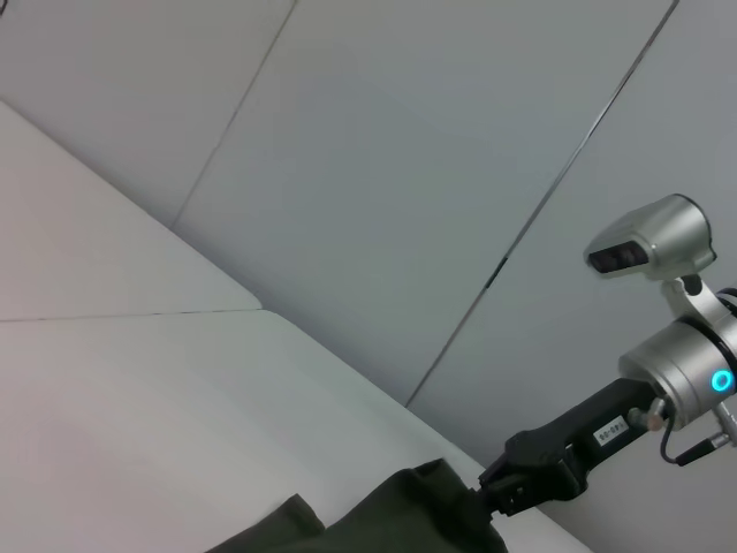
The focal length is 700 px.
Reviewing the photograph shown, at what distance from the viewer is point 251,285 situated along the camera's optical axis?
0.913 metres

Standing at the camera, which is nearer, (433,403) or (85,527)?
(85,527)

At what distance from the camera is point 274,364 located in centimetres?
69.5

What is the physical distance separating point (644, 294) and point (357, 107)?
0.398 m

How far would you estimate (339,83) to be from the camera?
871mm

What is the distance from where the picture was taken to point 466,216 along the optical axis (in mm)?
824

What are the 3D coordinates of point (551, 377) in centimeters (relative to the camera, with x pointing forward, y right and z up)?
(79.5, 21.5, -10.8)

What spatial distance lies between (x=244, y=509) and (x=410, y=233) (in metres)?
0.472

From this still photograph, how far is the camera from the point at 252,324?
2.513 ft

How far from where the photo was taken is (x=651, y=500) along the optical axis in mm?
758

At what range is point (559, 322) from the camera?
79.2 cm

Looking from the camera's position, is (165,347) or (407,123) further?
(407,123)

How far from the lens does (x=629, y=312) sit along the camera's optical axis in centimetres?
76.7

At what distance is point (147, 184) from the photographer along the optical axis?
3.143 ft

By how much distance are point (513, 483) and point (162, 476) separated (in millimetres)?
248

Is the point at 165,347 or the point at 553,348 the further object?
the point at 553,348

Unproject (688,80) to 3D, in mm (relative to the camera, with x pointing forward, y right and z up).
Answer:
(746, 344, 212)

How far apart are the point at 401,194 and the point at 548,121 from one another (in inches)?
7.35

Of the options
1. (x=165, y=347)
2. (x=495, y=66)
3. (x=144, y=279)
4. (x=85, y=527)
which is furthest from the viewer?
(x=495, y=66)

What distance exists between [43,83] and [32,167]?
0.238 m

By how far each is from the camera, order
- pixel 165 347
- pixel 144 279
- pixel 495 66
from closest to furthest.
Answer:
1. pixel 165 347
2. pixel 144 279
3. pixel 495 66

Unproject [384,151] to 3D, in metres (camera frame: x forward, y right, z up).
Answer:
(0.854, 0.028, 0.158)

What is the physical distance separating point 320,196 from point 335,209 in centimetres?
2.6
